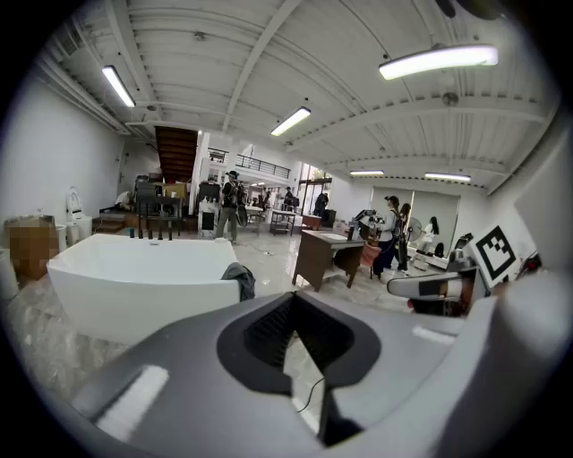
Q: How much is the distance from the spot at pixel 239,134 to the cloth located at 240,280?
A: about 3.742 m
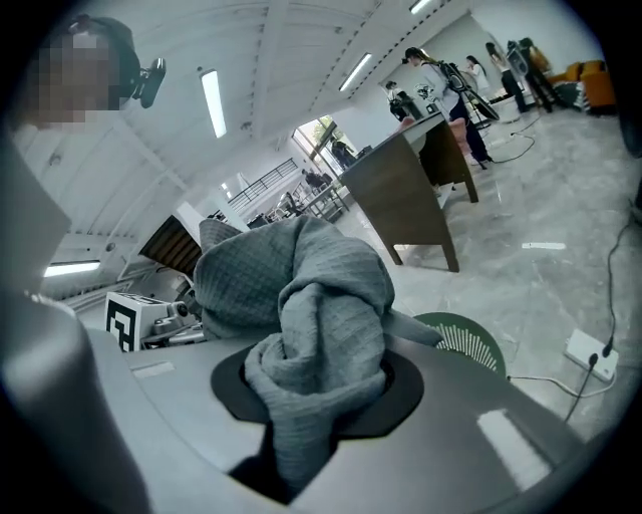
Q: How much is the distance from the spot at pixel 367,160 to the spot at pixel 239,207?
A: about 6.999 m
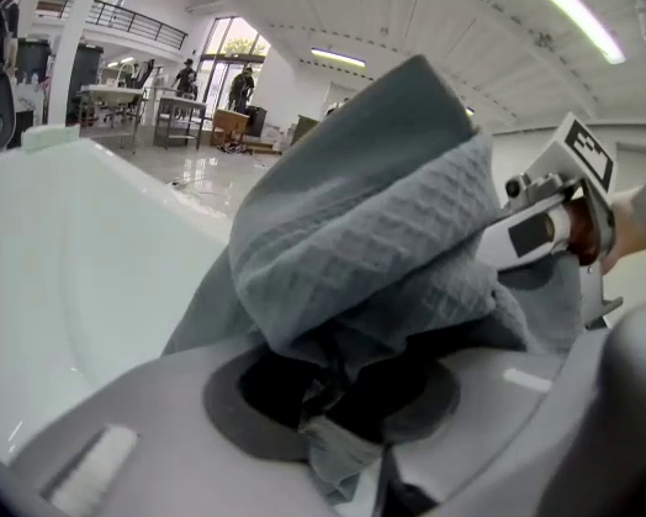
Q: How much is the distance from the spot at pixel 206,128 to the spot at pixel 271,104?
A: about 2.490 m
